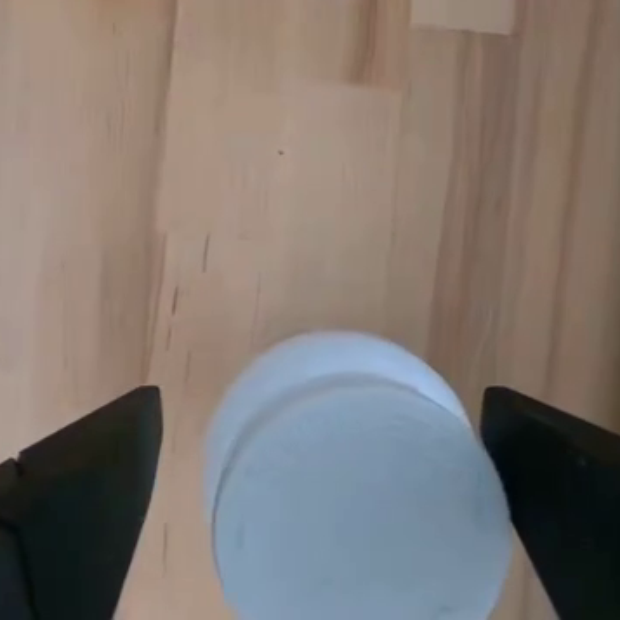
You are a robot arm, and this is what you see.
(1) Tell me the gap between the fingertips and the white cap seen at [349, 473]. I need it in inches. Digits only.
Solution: 1.0
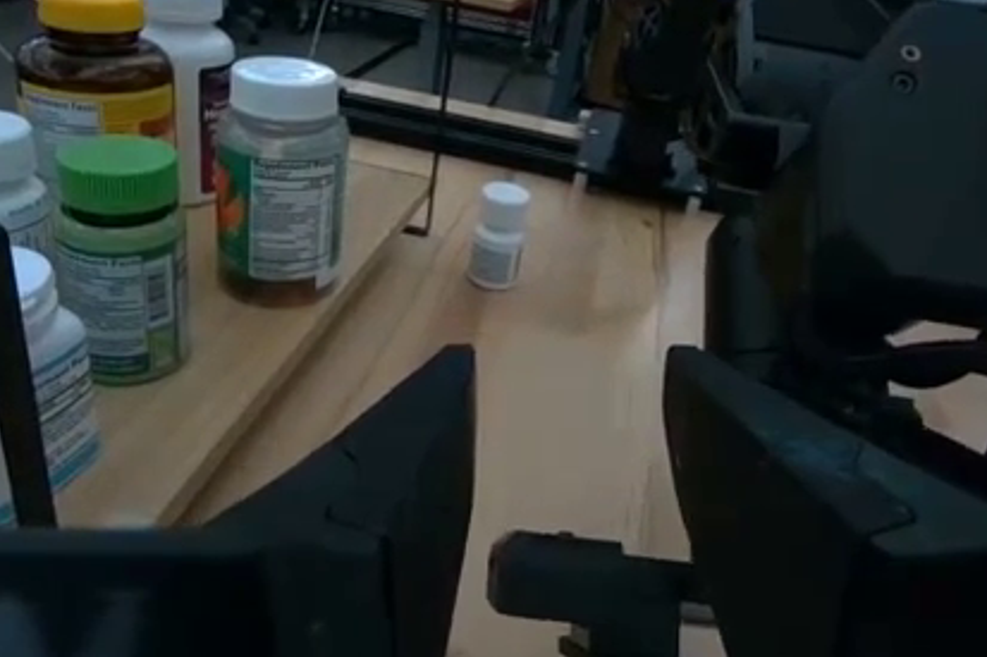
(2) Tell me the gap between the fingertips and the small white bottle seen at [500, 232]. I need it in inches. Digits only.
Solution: 16.4
